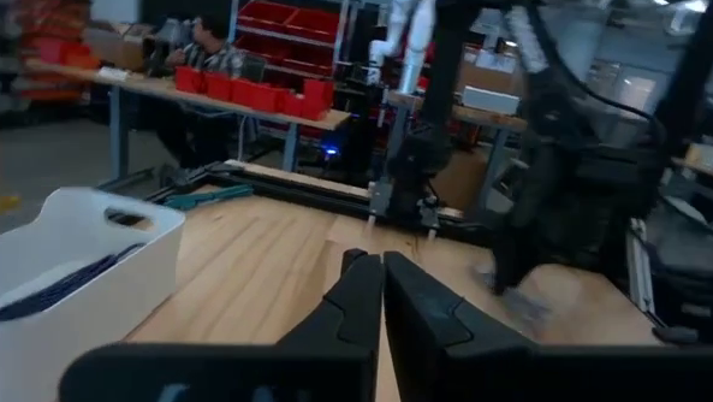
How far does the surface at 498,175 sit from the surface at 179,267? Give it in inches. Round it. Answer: Best guess: 86 inches.
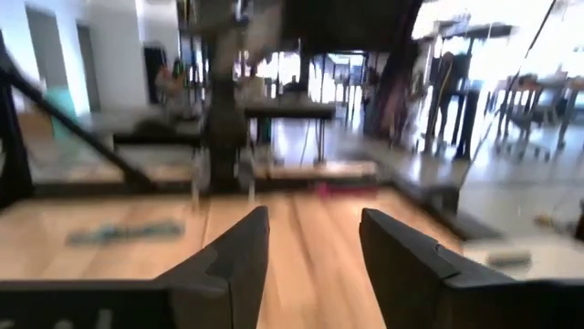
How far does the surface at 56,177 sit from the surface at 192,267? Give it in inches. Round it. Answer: Best guess: 28 inches.
